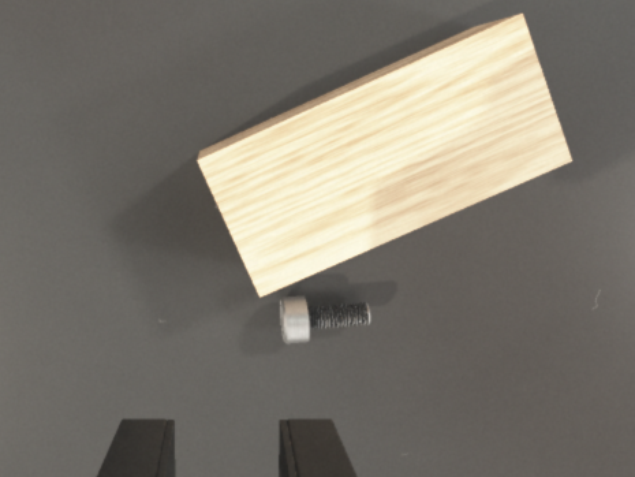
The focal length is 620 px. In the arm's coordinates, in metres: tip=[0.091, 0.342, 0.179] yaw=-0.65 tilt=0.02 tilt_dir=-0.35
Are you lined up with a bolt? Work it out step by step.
Bolt: pixel (317, 317)
Where the gripper would land: (221, 314)
Error right in the picture ≈ 0.031 m
Error up in the picture ≈ 0.002 m
Picture right, in the arm's axes = (cos(yaw), sin(yaw)) = (cos(-0.65), sin(-0.65)) = (0.796, -0.605)
Picture up, in the arm's axes = (-sin(yaw), cos(yaw)) = (0.605, 0.796)
Move = error right * picture right + error up * picture up = 0.031 * (0.796, -0.605) + 0.002 * (0.605, 0.796) = (0.026, -0.017) m
New position = tip + move = (0.091, 0.342) + (0.026, -0.017) = (0.117, 0.325) m
Distance to move = sqrt(0.026^2 + (-0.017)^2) = 0.031 m
Lined up (within 0.02 m)? 0.031 >= 0.02, so no
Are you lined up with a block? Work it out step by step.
Block: pixel (387, 153)
Where the gripper would land: (221, 314)
Error right in the picture ≈ 0.045 m
Error up in the picture ≈ 0.058 m
Picture right, in the arm's axes = (cos(yaw), sin(yaw)) = (cos(-0.65), sin(-0.65)) = (0.796, -0.605)
Picture up, in the arm's axes = (-sin(yaw), cos(yaw)) = (0.605, 0.796)
Move = error right * picture right + error up * picture up = 0.045 * (0.796, -0.605) + 0.058 * (0.605, 0.796) = (0.071, 0.019) m
New position = tip + move = (0.091, 0.342) + (0.071, 0.019) = (0.162, 0.361) m
Distance to move = sqrt(0.071^2 + 0.019^2) = 0.073 m
Lined up (within 0.02 m)? 0.073 >= 0.02, so no
